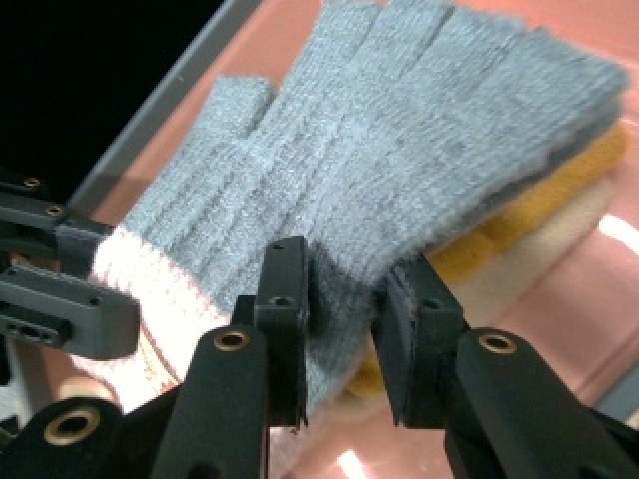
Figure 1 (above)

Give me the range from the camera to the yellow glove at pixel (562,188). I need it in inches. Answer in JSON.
{"estimate_in": 6.2}
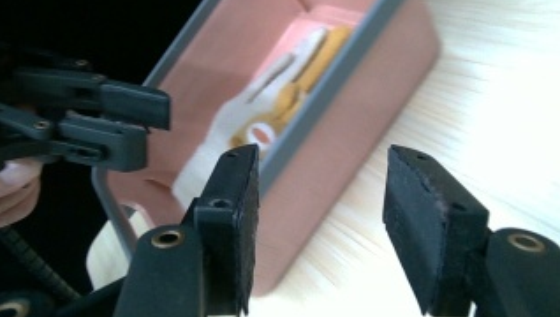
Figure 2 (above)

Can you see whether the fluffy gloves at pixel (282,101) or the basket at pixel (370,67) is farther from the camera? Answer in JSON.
{"estimate": "fluffy gloves"}
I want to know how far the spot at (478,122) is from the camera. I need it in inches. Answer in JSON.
{"estimate_in": 9.4}
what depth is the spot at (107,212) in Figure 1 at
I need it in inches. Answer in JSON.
{"estimate_in": 7.9}
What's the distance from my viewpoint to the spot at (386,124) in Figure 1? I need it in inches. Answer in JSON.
{"estimate_in": 4.0}
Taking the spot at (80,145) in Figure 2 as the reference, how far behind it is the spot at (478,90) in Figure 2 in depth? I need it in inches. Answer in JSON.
{"estimate_in": 2.4}
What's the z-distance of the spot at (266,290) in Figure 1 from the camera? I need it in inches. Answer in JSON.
{"estimate_in": 3.0}
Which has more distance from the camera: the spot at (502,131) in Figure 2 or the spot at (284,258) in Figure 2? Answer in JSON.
{"estimate": "spot at (284,258) in Figure 2"}
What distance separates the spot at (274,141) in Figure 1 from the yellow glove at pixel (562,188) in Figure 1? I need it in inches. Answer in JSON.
{"estimate_in": 4.1}
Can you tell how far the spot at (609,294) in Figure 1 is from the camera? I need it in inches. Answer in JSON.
{"estimate_in": 6.2}
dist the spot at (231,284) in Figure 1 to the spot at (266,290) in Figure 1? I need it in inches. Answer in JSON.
{"estimate_in": 1.9}
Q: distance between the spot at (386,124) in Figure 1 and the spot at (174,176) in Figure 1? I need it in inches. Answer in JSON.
{"estimate_in": 3.0}
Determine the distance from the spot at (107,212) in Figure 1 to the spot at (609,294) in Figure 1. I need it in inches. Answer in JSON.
{"estimate_in": 8.3}
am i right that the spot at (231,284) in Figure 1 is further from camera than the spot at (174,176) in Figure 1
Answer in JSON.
{"estimate": false}
